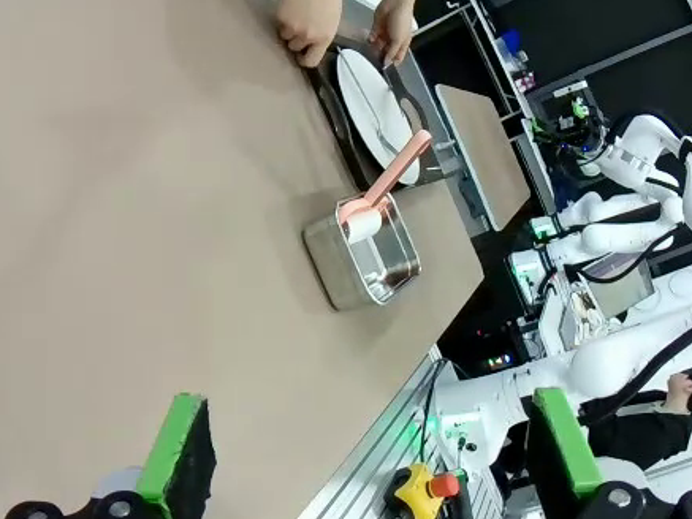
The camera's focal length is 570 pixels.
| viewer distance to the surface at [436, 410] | 110.8 cm. |
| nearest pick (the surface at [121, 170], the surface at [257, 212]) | The surface at [121, 170]. |
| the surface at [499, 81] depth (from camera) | 389.5 cm. |
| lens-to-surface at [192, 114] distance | 54.6 cm. |
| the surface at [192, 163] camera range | 52.0 cm. |
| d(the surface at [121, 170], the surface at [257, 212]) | 17.4 cm. |
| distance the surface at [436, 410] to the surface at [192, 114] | 79.0 cm. |
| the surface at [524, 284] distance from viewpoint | 213.9 cm. |
